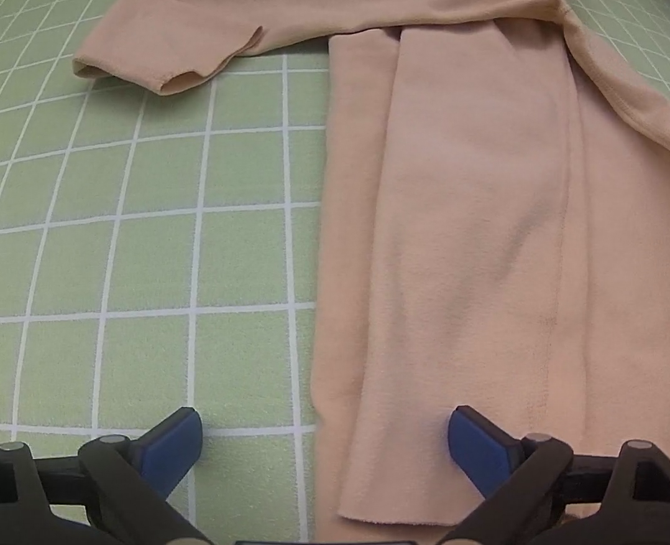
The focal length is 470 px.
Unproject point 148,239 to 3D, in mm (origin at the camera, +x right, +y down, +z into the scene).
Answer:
(-79, -15, 186)

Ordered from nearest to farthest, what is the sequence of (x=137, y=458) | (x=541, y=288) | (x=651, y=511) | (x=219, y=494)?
(x=651, y=511) < (x=137, y=458) < (x=219, y=494) < (x=541, y=288)

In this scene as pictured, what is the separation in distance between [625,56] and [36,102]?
42.8 cm

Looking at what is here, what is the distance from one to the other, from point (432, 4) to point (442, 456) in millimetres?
245

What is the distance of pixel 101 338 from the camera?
0.540 feet

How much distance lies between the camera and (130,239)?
18.5cm

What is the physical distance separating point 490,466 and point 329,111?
17.2 cm

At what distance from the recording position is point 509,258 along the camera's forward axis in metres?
0.173

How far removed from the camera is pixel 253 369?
164 mm

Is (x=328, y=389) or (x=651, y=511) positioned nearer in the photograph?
(x=651, y=511)

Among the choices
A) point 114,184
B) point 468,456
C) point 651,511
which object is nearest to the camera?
point 651,511

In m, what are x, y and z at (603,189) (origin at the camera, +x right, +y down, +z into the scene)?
(0.141, -0.046, 0.213)

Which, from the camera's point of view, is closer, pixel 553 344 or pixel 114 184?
pixel 553 344

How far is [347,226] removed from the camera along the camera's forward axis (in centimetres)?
18.3

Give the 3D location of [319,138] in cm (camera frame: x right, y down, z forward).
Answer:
(-0.7, -6.4, 21.7)

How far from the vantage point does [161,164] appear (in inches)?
8.06

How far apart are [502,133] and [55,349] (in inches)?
8.55

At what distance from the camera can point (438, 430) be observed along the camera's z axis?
0.473 feet

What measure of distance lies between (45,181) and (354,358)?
175 millimetres

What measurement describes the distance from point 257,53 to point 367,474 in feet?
0.738

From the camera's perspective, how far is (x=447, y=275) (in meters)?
0.167

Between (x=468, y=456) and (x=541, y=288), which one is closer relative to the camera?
(x=468, y=456)

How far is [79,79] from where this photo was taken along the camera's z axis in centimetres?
23.5
